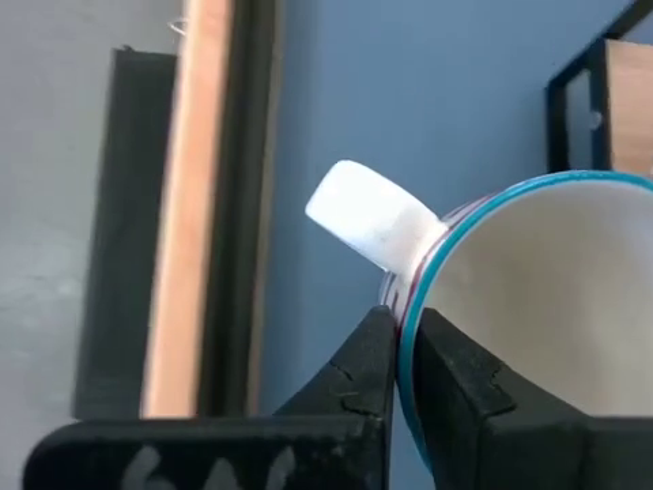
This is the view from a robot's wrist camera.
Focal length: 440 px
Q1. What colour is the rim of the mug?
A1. The rim is teal.

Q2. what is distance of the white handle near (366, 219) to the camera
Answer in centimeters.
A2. Close to 10.0 cm.

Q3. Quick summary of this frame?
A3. A black gripper is pinching the rim of a mug above a blue surface.

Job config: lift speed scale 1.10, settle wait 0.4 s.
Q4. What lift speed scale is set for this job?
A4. The lift speed scale is 1.10.

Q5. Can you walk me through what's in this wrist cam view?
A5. A black gripper has its jaws on the rim of a white mug with a teal edge, and the mug's white handle sticks out to the left. Behind it is a flat blue surface, with a long light wooden strip and black strips running along the left. Part of a dark frame with a wood-coloured piece shows at the top right.

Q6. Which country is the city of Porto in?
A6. Porto is in Portugal.

